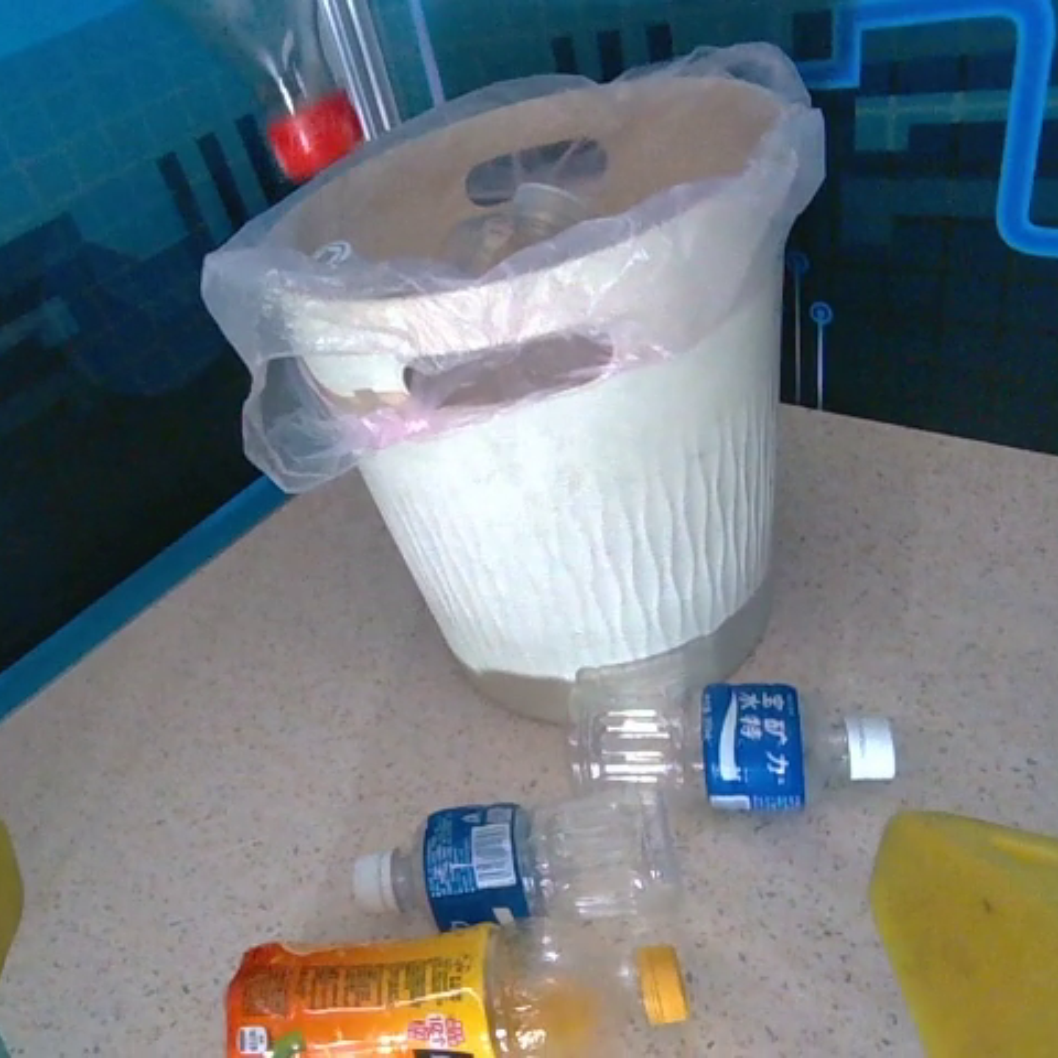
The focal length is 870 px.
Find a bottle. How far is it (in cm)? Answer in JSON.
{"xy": [481, 990], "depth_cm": 36.2}
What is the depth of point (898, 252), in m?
0.583
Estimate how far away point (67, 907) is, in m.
0.531
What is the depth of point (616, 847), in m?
0.396
